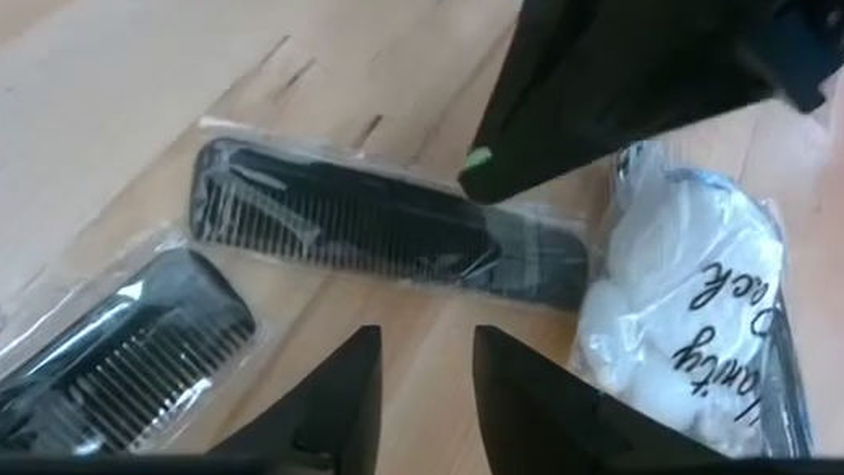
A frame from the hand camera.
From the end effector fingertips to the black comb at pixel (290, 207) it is 6.1 centimeters.
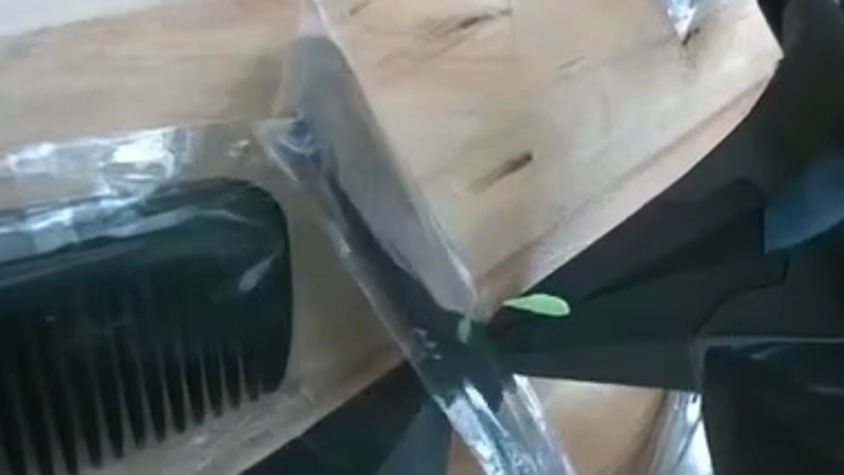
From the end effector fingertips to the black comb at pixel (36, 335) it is 7.1 centimeters.
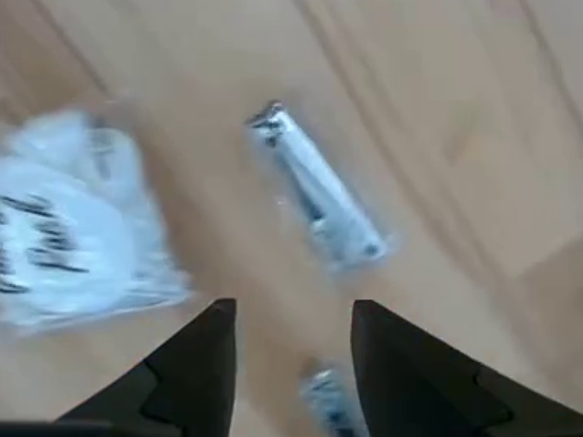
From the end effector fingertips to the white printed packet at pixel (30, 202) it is 12.1 centimeters.
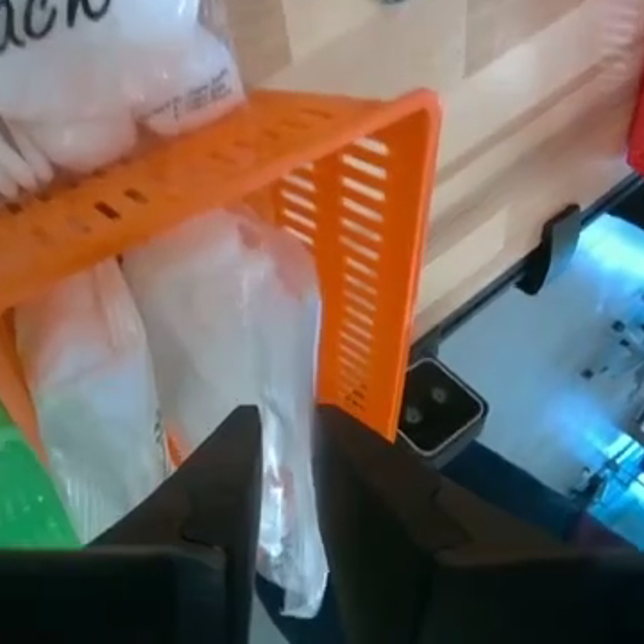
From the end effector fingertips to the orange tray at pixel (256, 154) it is 5.7 centimeters.
